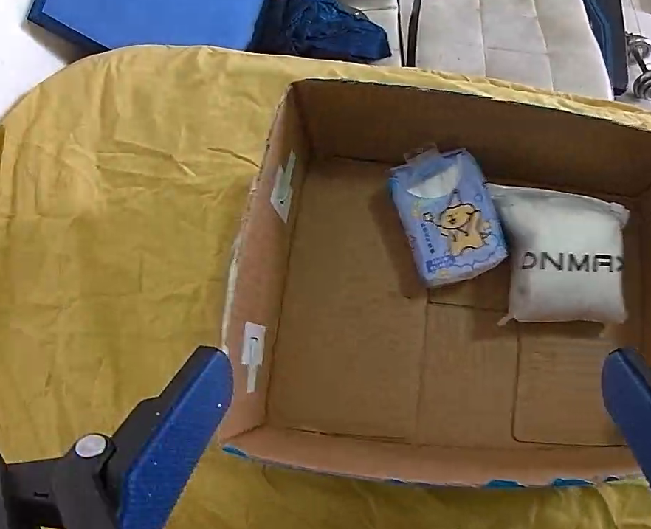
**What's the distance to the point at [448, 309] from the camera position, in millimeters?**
357 millimeters

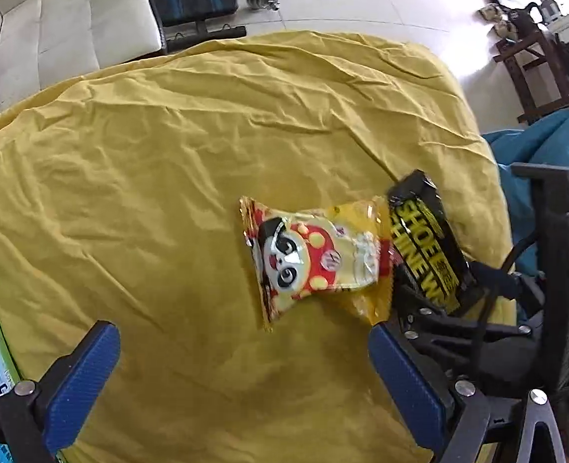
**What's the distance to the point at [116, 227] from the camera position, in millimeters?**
179 millimeters

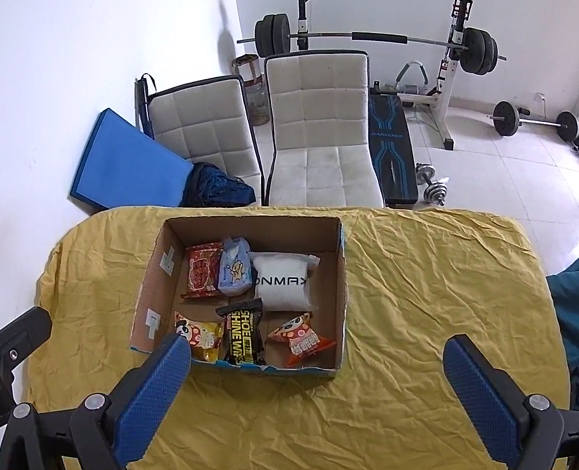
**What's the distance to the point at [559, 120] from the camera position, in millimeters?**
1792 millimeters

